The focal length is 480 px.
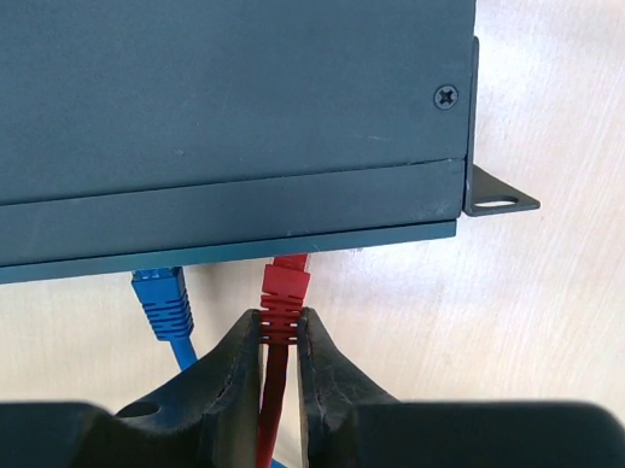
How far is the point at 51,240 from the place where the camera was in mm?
115

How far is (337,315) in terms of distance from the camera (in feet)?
0.591

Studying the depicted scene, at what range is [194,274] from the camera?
169 mm

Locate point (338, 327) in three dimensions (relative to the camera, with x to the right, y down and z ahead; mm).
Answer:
(10, 36, 182)

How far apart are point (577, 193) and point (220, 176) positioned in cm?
12.9

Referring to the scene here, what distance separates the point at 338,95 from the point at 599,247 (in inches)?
5.06

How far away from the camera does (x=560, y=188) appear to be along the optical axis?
0.557 ft

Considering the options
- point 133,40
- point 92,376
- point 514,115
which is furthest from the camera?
point 92,376

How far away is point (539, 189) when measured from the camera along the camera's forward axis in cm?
16.9

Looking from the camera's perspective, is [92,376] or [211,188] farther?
[92,376]

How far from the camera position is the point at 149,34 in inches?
3.97

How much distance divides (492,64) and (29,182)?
136mm

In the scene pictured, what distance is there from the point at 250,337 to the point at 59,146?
0.062 meters

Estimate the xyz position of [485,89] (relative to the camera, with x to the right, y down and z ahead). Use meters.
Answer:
(0.055, -0.046, 0.155)

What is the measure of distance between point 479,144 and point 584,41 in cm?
4.2

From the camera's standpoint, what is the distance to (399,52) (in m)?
0.107

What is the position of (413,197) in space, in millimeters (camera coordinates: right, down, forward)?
(25, -9, 120)

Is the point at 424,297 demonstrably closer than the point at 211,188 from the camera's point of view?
No

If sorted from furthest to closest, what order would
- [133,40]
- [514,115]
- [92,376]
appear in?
[92,376]
[514,115]
[133,40]

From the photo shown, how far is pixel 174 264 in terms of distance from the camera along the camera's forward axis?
0.396ft

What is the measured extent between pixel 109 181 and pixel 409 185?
0.237 feet

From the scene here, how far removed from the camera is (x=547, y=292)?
7.30 inches
